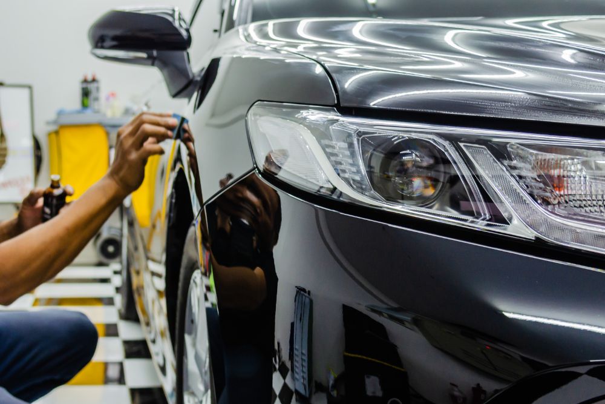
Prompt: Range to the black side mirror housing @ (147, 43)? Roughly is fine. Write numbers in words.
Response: One hundred ninety-eight centimetres.

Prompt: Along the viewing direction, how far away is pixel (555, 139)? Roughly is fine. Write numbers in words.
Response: One hundred forty-six centimetres.

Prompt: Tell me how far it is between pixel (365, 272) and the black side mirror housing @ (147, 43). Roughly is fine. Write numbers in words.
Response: Eighty-three centimetres.

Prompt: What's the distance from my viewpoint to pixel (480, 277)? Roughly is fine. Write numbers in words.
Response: One hundred forty-one centimetres.

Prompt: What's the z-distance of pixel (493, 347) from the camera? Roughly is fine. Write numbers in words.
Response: One hundred forty centimetres.

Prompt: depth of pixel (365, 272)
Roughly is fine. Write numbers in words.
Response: One hundred forty-four centimetres.

